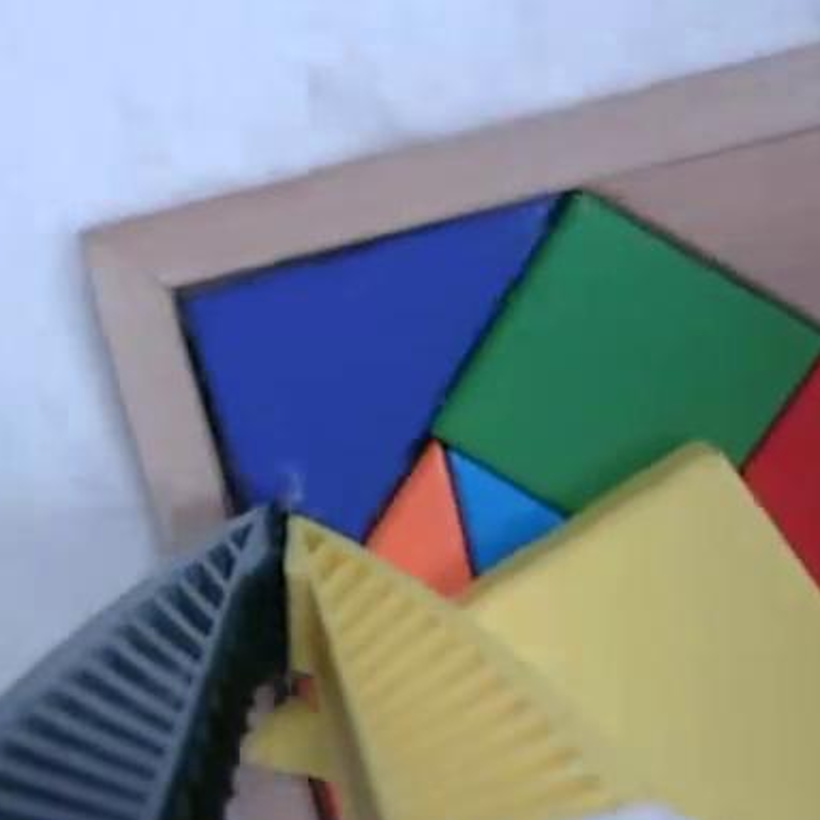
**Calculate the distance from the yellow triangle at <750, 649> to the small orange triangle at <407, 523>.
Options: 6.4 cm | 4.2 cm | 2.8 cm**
4.2 cm

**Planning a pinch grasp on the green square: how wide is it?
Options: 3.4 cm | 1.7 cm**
3.4 cm

